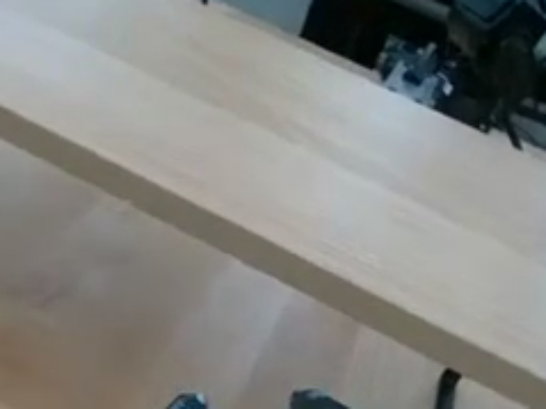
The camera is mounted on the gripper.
The real-world distance between point (85, 295) and point (524, 30) is approximately 521 millimetres.
The real-world distance between point (462, 39) and point (218, 142) is approximately 556 millimetres.
The real-world distance between point (394, 222) and point (188, 337) is approximately 171 millimetres.
The distance between the camera and point (462, 39) comes out to 776 millimetres.
The distance between the lens and point (394, 222) is 275 millimetres.
The distance between the lens and point (524, 30) is 743 millimetres.
